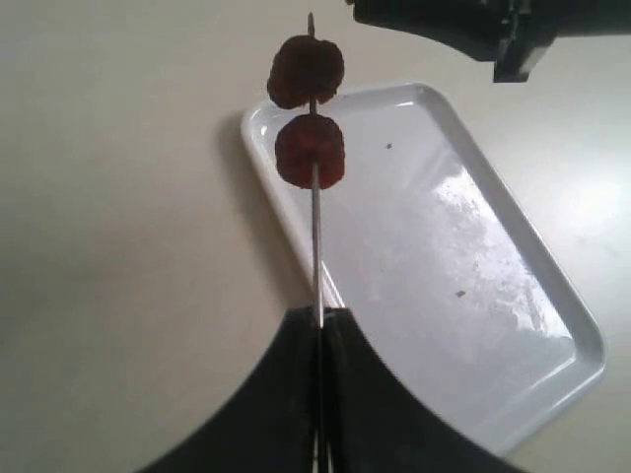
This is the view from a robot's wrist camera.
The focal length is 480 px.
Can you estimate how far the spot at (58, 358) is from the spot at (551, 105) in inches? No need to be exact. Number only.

18

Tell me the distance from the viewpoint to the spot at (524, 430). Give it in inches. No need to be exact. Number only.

11

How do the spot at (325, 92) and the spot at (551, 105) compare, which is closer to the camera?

spot at (325, 92)

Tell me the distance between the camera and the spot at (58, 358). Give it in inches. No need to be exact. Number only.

9

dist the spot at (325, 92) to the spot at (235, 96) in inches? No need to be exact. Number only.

8

